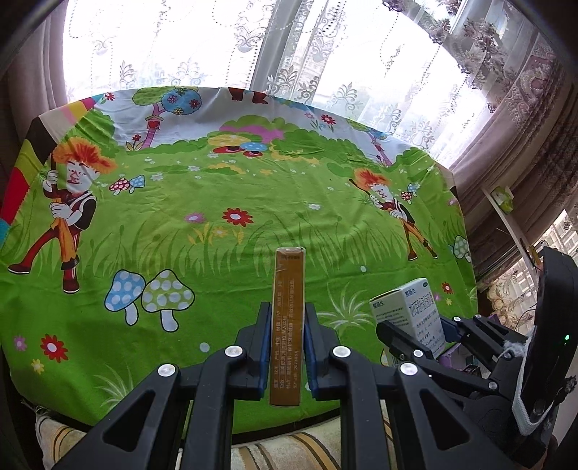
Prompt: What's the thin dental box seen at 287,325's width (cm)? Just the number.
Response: 1.4

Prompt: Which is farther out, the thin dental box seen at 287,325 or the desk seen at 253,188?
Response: desk

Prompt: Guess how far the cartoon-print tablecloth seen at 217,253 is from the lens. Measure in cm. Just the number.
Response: 25.5

